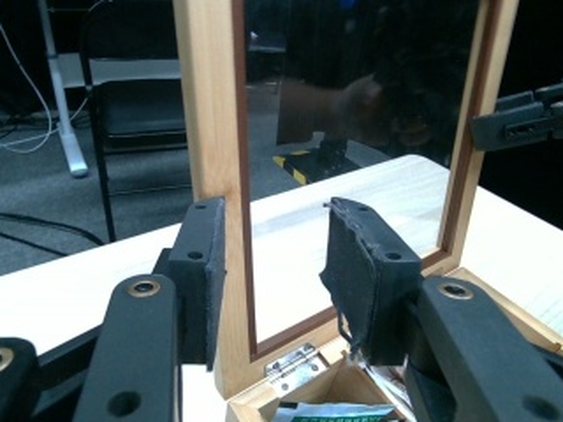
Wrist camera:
Prompt: Could you estimate how far the spot at pixel (148, 122) is from the camera (centimetres)?
Response: 109.0 cm.

Prompt: Could you estimate how far the spot at pixel (20, 36) is from the camera (centimetres)?
Response: 155.0 cm.

Prompt: Could you estimate how far the spot at pixel (73, 159) is from the camera (centimetres)?
Response: 153.3 cm.

Prompt: Could you estimate how far the spot at pixel (560, 385) is from the camera (centimetres)?
Response: 5.3 cm.

Prompt: Could you estimate how far the spot at pixel (187, 69) is from the camera (centimetres)?
Response: 14.4 cm.

Prompt: Could you estimate how far the spot at pixel (53, 299) is from the camera (centimetres)?
Response: 32.2 cm.

